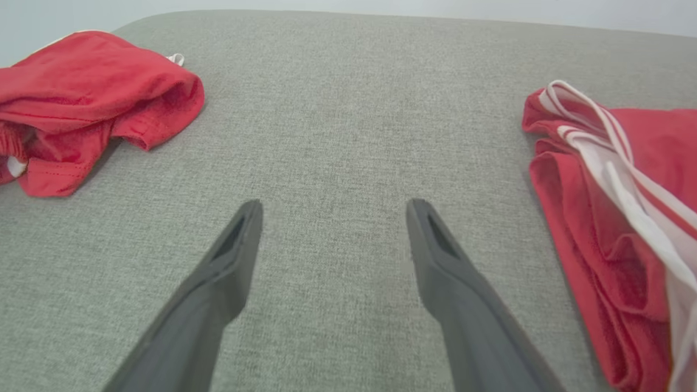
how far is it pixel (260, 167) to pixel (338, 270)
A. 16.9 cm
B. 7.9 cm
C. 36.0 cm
B
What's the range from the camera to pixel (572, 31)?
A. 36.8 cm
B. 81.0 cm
A
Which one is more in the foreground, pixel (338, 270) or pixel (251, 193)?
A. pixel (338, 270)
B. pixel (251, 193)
A
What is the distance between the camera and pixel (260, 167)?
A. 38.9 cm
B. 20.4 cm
B
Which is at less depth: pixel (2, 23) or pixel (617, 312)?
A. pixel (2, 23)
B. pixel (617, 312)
B
